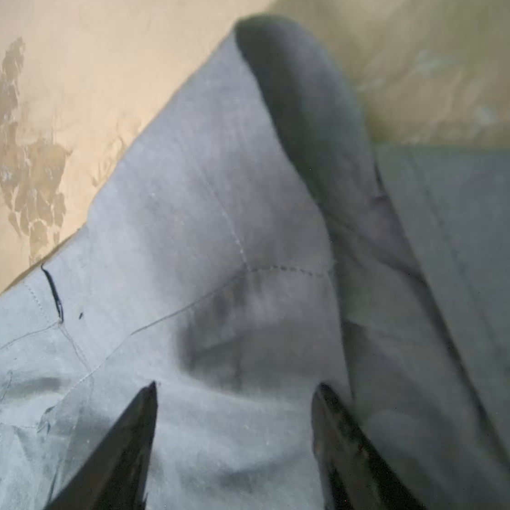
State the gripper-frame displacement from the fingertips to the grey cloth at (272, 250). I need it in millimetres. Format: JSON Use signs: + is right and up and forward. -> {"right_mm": 13, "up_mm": 39, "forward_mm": 22}
